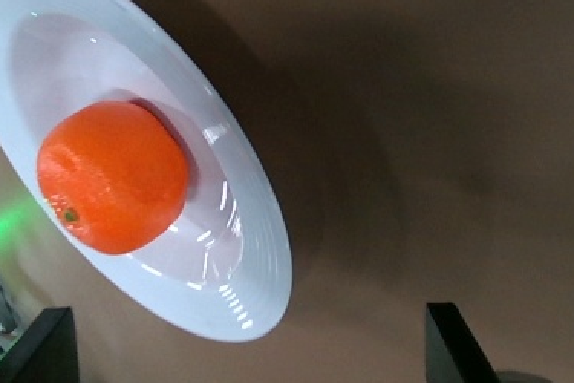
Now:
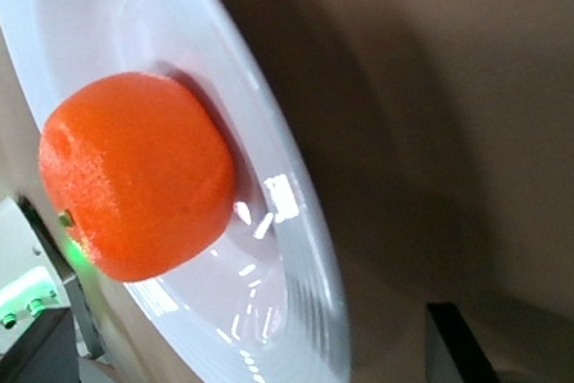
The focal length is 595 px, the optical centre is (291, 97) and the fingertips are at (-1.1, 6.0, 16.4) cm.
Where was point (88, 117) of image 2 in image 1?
[86, 141]
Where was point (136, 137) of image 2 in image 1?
[123, 152]
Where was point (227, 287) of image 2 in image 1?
[187, 250]
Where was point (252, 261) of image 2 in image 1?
[206, 229]
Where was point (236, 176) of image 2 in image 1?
[188, 170]
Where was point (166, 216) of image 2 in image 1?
[148, 206]
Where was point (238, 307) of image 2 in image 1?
[198, 263]
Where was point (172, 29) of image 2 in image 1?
[131, 66]
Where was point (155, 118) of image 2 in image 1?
[133, 136]
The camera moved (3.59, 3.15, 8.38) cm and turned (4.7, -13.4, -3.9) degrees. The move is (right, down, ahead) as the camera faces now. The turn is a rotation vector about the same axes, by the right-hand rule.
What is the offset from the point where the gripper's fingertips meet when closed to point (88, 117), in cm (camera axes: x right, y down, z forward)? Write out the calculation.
Match in image 1: (86, 141)
Lens distortion: small
Without the rotation = (86, 141) rotated by (-4.7, 13.4, 3.9) degrees = (227, 178)
Shift in x = 227 - 88 = 139 px
Pixels from centre = 227 - 291 = -64 px
Depth = (focal length × move right - pixels from centre × move ahead) / shift = (595 × 3.59 - (-64) × 8.38) / 139 = (2136.05 - (-536.32)) / 139 = 2672.37 / 139 = 19.2 cm
Right of the camera = (x - centre x) × depth / focal length = (88 - 291) × 19.2 / 595 = -6.6 cm
Down from the camera = (y - centre y) × depth / focal length = (117 - 97) × 19.2 / 595 = 0.6 cm
From the fingertips = (right, down, depth) - fingertips = (-6.6, 0.6, 19.2) - (-1.1, 6.0, 16.4) = (-5.5, -5.4, 2.8) cm
Is that point where the fingertips would close? no
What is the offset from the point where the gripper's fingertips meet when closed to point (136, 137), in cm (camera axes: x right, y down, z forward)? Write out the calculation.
Match in image 1: (123, 152)
Lens distortion: small
Without the rotation = (123, 152) rotated by (-4.7, 13.4, 3.9) degrees = (261, 192)
Shift in x = 261 - 136 = 125 px
Pixels from centre = 261 - 291 = -30 px
Depth = (focal length × move right - pixels from centre × move ahead) / shift = (595 × 3.59 - (-30) × 8.38) / 125 = (2136.05 - (-251.4)) / 125 = 2387.45 / 125 = 19.1 cm
Right of the camera = (x - centre x) × depth / focal length = (136 - 291) × 19.1 / 595 = -5.0 cm
Down from the camera = (y - centre y) × depth / focal length = (137 - 97) × 19.1 / 595 = 1.3 cm
From the fingertips = (right, down, depth) - fingertips = (-5.0, 1.3, 19.1) - (-1.1, 6.0, 16.4) = (-3.9, -4.7, 2.7) cm
Is that point where the fingertips would close? no
